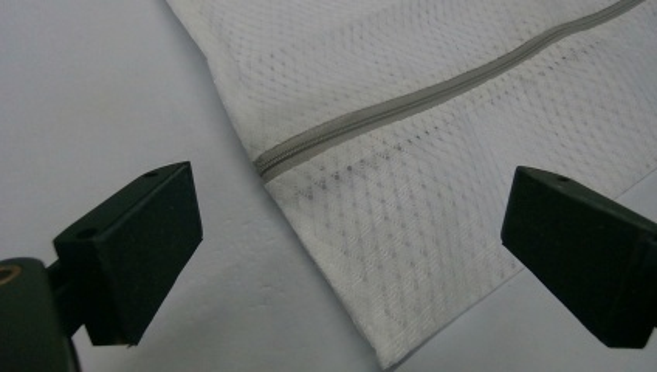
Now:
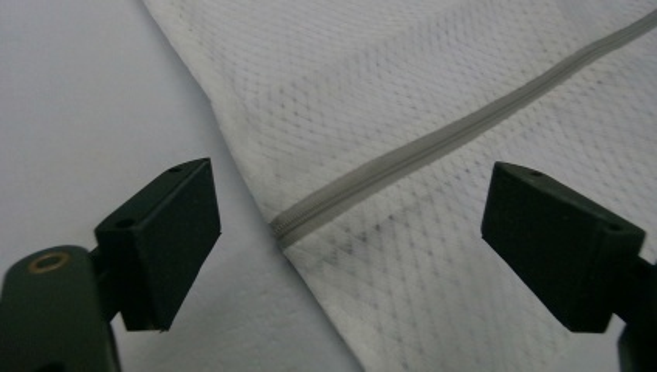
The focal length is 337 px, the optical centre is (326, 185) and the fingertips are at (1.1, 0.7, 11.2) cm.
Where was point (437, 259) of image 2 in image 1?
[402, 196]
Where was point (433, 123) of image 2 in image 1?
[407, 87]
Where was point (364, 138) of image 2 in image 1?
[344, 96]
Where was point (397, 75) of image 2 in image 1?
[378, 47]
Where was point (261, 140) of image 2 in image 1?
[251, 94]
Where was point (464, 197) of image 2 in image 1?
[430, 148]
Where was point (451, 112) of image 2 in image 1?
[426, 79]
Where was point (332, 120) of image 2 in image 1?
[316, 81]
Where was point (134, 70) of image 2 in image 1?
[139, 35]
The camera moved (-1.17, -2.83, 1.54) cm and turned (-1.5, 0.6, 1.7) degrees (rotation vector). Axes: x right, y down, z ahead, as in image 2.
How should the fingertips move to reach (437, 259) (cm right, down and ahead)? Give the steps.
In image 1: (402, 196)
Lens distortion: small
With the camera's turn undone = (402, 196) rotated by (1.5, -0.6, -1.7) degrees = (398, 185)
Parallax in y = 185 - 259 = -74 px
Pixels from centre = 185 - 185 = 0 px
Depth = (focal length · move down - pixels from centre · move ahead) / parallax = (337 · (-2.83) - 0 · 1.54) / (-74) = (-953.71 - 0) / (-74) = -953.71 / (-74) = 12.9 cm
Right of the camera = (x - centre x) · depth / focal length = (437 - 326) · 12.9 / 337 = 4.2 cm
Down from the camera = (y - centre y) · depth / focal length = (259 - 185) · 12.9 / 337 = 2.8 cm
Offset = (right, down, depth) - fingertips = (4.2, 2.8, 12.9) - (1.1, 0.7, 11.2) = (3.1, 2.1, 1.7) cm
Between the fingers? no
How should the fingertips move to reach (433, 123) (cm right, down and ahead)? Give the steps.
In image 1: (407, 87)
Lens distortion: small
With the camera's turn undone = (407, 87) rotated by (1.5, -0.6, -1.7) degrees = (401, 75)
Parallax in y = 75 - 123 = -48 px
Pixels from centre = 75 - 185 = -110 px
Depth = (focal length · move down - pixels from centre · move ahead) / parallax = (337 · (-2.83) - (-110) · 1.54) / (-48) = (-953.71 - (-169.4)) / (-48) = -784.31 / (-48) = 16.3 cm
Right of the camera = (x - centre x) · depth / focal length = (433 - 326) · 16.3 / 337 = 5.2 cm
Down from the camera = (y - centre y) · depth / focal length = (123 - 185) · 16.3 / 337 = -3.0 cm
Offset = (right, down, depth) - fingertips = (5.2, -3.0, 16.3) - (1.1, 0.7, 11.2) = (4.1, -3.7, 5.1) cm
Between the fingers? no
